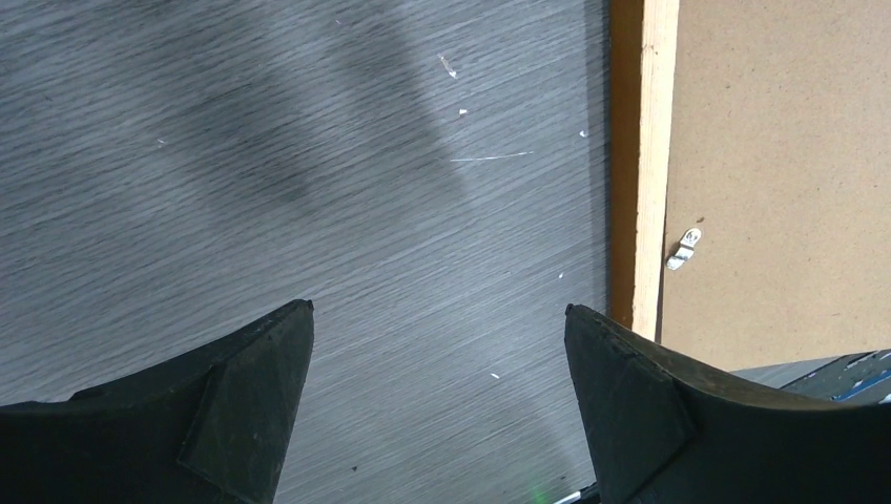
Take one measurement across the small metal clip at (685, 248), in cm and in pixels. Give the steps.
Real span ≈ 2.5 cm
Edge pixels: (672, 269), (698, 229)
Span in the image = √((698 - 672)² + (269 - 229)²) = 48 px
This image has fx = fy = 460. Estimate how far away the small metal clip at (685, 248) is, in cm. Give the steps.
Distance from the camera = focal length × real span / span in the image = 460 × 2.5 / 48 = 24.0 cm
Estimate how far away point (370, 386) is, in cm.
23.2
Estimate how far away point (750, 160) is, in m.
0.22
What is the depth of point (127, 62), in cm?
13.5
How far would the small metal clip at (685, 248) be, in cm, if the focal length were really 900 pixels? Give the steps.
Distance from the camera = focal length × real span / span in the image = 900 × 2.5 / 48 = 46.9 cm
